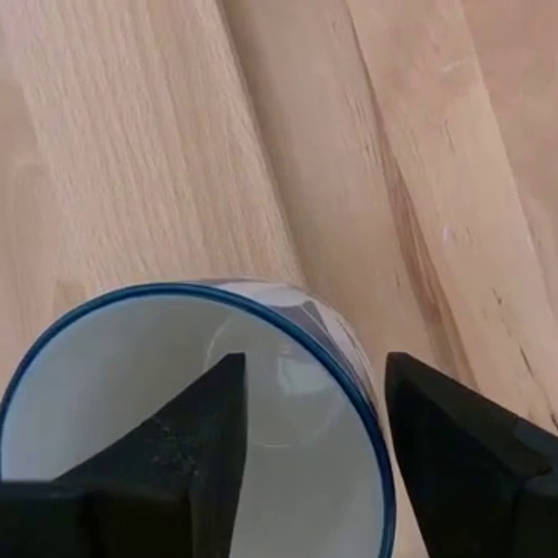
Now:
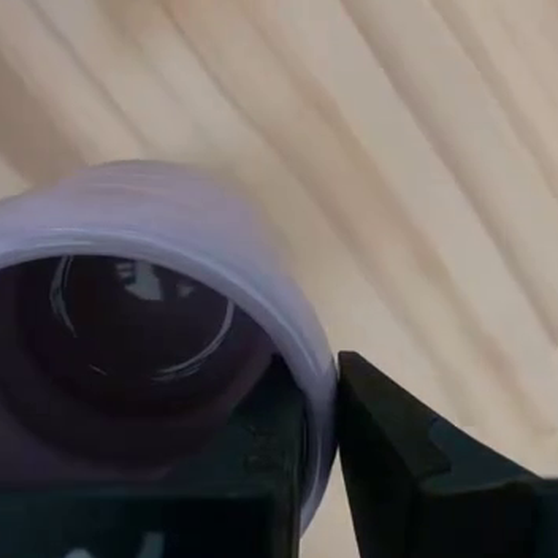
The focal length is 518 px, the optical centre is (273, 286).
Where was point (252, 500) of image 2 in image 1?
on the gripper
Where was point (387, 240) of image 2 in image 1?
out of view
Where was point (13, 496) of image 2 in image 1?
on the gripper
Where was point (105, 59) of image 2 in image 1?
out of view
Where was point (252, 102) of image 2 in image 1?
out of view
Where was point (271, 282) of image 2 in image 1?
moved
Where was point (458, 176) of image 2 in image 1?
out of view
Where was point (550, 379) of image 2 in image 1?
out of view
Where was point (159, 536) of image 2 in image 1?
on the gripper
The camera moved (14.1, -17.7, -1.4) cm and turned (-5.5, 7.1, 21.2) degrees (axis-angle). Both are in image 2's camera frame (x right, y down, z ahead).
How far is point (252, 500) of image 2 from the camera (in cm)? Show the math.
Match in image 1: it moves with the camera, so can't triangulate
Depth by eye ≈ 3.5 cm
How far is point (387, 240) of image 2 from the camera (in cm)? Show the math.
Match in image 1: out of view, so can't triangulate
Depth by eye ≈ 21.1 cm
